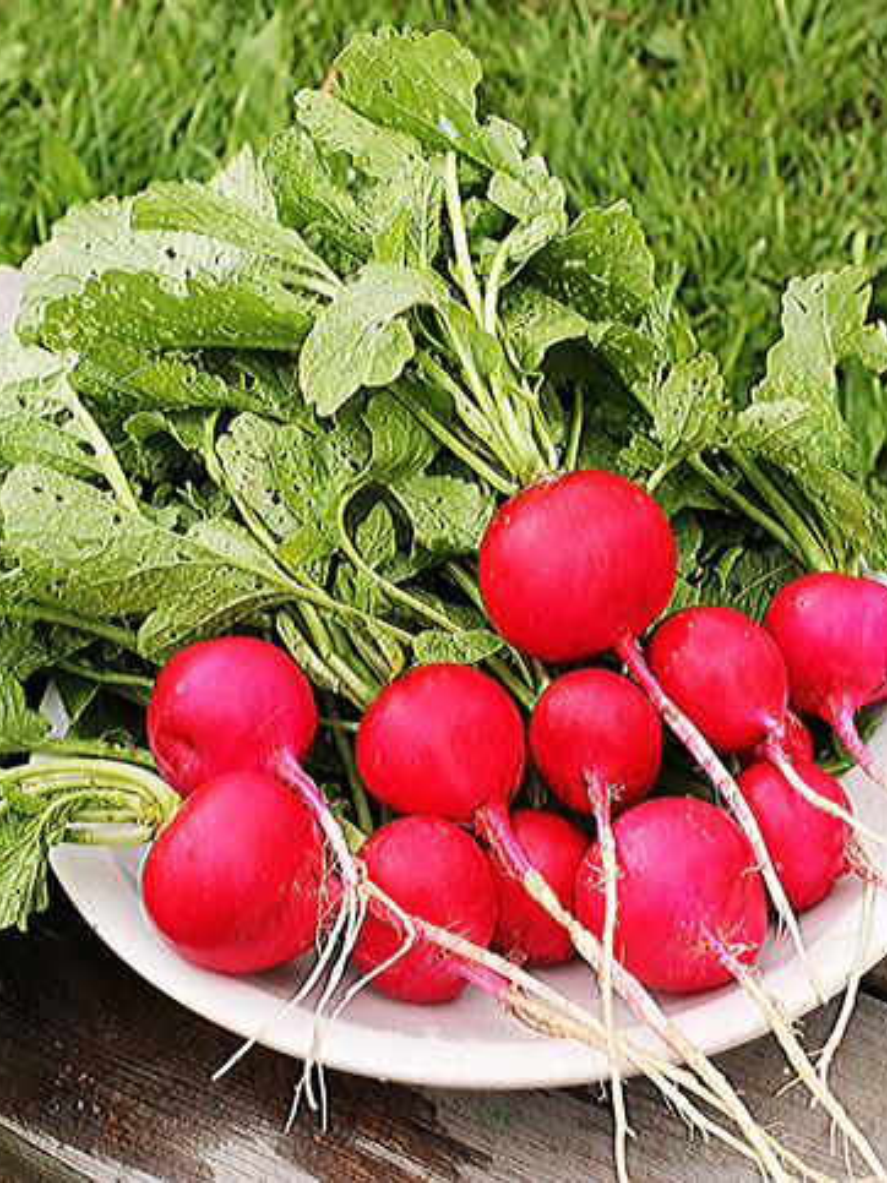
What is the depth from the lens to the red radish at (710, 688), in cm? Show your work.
Edge pixels: (720, 606), (720, 753)
True span parallel to the image plane ~ 3.5 cm
Apparent span = 753 - 606 = 147 px
Focal length ~ 2930 px
Depth = focal length * true span / apparent span = 2930 * 3.5 / 147 = 69.8 cm
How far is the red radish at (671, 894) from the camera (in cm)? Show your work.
Edge pixels: (671, 795), (671, 992)
True span parallel to the image plane ~ 4.5 cm
Apparent span = 992 - 795 = 197 px
Depth = focal length * true span / apparent span = 2930 * 4.5 / 197 = 66.9 cm
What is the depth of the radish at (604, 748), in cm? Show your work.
Edge pixels: (590, 666), (590, 813)
True span parallel to the image plane ~ 3.4 cm
Apparent span = 813 - 666 = 147 px
Depth = focal length * true span / apparent span = 2930 * 3.4 / 147 = 67.8 cm
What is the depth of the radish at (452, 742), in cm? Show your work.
Edge pixels: (355, 742), (526, 742)
True span parallel to the image plane ~ 4.0 cm
Apparent span = 526 - 355 = 171 px
Depth = focal length * true span / apparent span = 2930 * 4.0 / 171 = 68.5 cm
